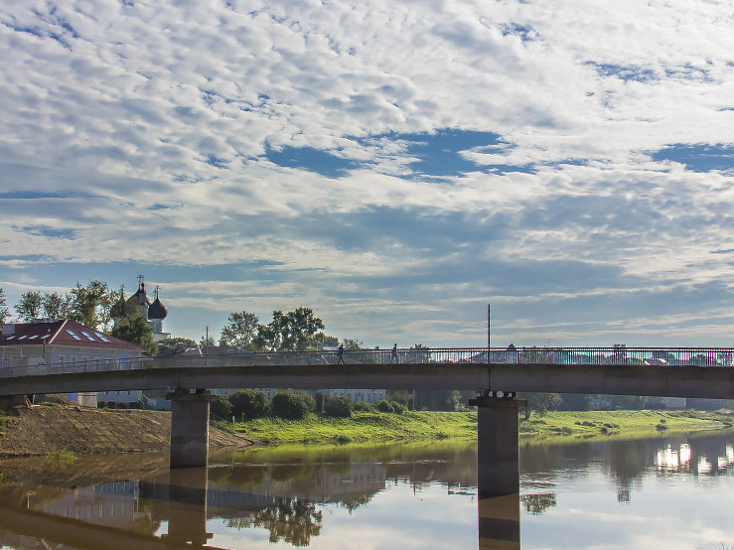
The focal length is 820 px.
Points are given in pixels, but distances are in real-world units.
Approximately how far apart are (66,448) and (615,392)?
42.2 meters

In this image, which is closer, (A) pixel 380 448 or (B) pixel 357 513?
(B) pixel 357 513

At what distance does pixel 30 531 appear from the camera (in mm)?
32121

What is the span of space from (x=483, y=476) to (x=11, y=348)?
4972cm

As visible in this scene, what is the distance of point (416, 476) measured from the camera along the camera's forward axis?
56.1 meters

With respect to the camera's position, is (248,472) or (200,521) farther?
(248,472)

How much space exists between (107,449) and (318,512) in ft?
105

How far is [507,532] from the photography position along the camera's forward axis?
1342 inches

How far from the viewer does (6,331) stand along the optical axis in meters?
77.2

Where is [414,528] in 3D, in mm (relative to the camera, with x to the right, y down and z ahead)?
(1944, 10659, 35062)

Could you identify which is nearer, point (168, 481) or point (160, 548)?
point (160, 548)

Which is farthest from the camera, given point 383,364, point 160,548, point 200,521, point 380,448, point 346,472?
point 380,448

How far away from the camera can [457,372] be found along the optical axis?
45.9 m

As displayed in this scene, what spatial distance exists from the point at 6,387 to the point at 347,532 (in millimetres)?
39573

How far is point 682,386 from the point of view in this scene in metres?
39.5

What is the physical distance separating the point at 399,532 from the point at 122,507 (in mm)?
13903

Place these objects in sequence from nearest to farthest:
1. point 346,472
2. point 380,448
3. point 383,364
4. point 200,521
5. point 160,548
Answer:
point 160,548 < point 200,521 < point 383,364 < point 346,472 < point 380,448

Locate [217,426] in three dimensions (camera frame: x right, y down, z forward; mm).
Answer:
(-14213, 14308, 76768)

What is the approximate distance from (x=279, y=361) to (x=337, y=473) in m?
8.97

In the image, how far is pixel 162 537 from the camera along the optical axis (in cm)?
3200

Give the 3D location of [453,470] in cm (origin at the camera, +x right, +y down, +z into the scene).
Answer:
(615, 1412, 6054)

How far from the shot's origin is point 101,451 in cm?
6446

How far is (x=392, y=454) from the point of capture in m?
73.6
